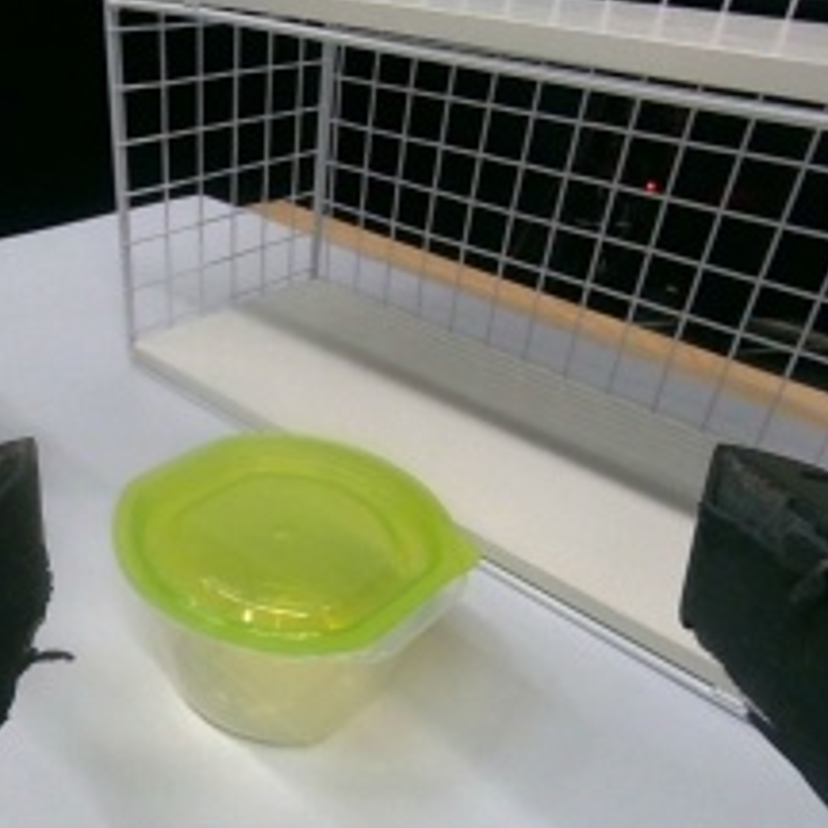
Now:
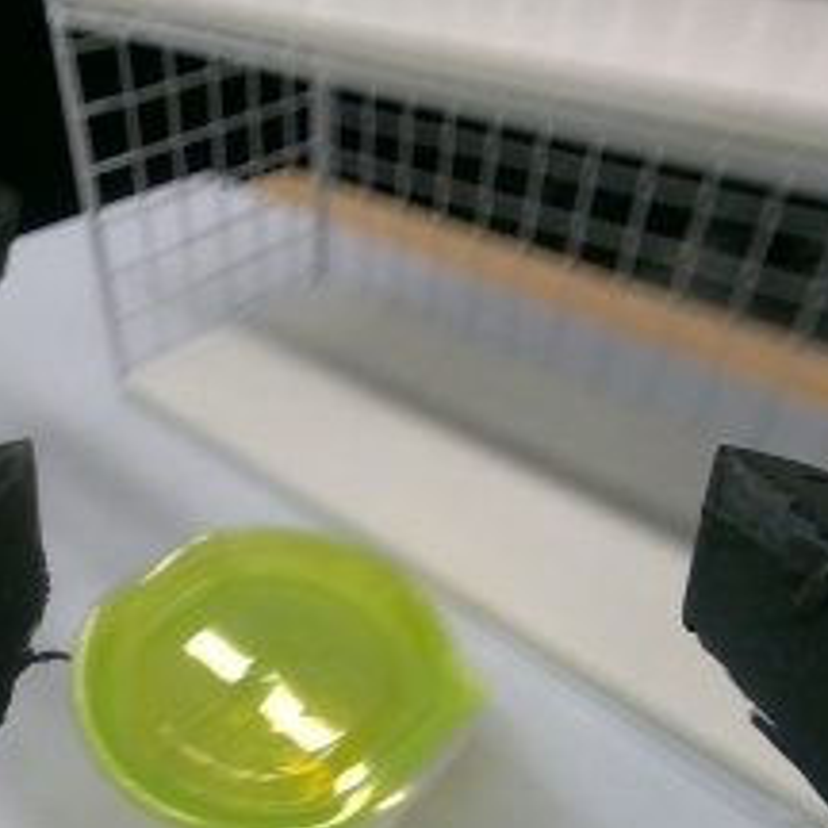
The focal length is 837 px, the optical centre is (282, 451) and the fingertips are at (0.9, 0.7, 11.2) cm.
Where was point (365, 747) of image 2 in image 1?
[374, 593]
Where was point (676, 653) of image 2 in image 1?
[644, 581]
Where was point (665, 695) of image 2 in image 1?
[625, 604]
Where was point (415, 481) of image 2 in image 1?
[405, 436]
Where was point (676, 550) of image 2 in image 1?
[636, 500]
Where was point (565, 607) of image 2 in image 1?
[540, 538]
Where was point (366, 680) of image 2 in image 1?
[372, 550]
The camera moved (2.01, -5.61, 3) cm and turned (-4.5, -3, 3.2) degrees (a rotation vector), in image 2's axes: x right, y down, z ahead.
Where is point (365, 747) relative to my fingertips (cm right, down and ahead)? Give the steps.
In image 1: (374, 593)
Lens distortion: small
With the camera's turn undone = (374, 593) rotated by (4.5, 3, -3.2) degrees = (423, 520)
Disparity in y = 520 - 747 = -227 px
Pixels from centre = 520 - 451 = 69 px
Depth = (focal length × move down - pixels from centre × move ahead) / disparity = (837 × (-5.61) - 69 × 3) / (-227) = (-4695.57 - 207) / (-227) = -4902.57 / (-227) = 21.6 cm
Right of the camera = (x - centre x) × depth / focal length = (365 - 282) × 21.6 / 837 = 2.1 cm
Down from the camera = (y - centre y) × depth / focal length = (747 - 451) × 21.6 / 837 = 7.6 cm
Offset = (right, down, depth) - fingertips = (2.1, 7.6, 21.6) - (0.9, 0.7, 11.2) = (1.2, 6.9, 10.4) cm
Would the fingertips close on that exact spot? no
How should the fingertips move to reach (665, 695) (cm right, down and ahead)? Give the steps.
In image 1: (625, 604)
Lens distortion: small
With the camera's turn undone = (625, 604) rotated by (4.5, 3, -3.2) degrees = (680, 519)
Disparity in y = 519 - 695 = -176 px
Pixels from centre = 519 - 451 = 68 px
Depth = (focal length × move down - pixels from centre × move ahead) / disparity = (837 × (-5.61) - 68 × 3) / (-176) = (-4695.57 - 204) / (-176) = -4899.57 / (-176) = 27.8 cm
Right of the camera = (x - centre x) × depth / focal length = (665 - 282) × 27.8 / 837 = 12.7 cm
Down from the camera = (y - centre y) × depth / focal length = (695 - 451) × 27.8 / 837 = 8.1 cm
Offset = (right, down, depth) - fingertips = (12.7, 8.1, 27.8) - (0.9, 0.7, 11.2) = (11.8, 7.4, 16.6) cm
Would the fingertips close on that exact spot? no
